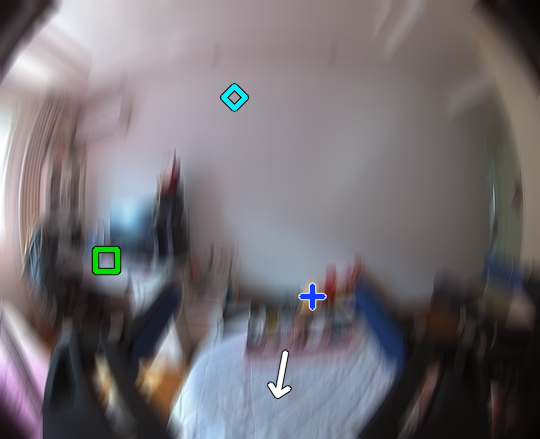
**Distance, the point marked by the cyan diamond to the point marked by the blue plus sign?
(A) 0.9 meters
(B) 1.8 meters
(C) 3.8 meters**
(B)

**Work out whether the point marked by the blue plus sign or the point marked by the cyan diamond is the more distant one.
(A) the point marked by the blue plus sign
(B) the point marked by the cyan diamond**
(B)

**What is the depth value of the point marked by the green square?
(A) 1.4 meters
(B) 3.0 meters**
(A)

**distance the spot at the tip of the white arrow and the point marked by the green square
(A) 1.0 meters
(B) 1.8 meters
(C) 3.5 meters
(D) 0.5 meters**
(B)

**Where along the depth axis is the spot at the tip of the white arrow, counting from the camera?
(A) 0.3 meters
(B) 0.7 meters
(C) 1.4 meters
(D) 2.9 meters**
(A)

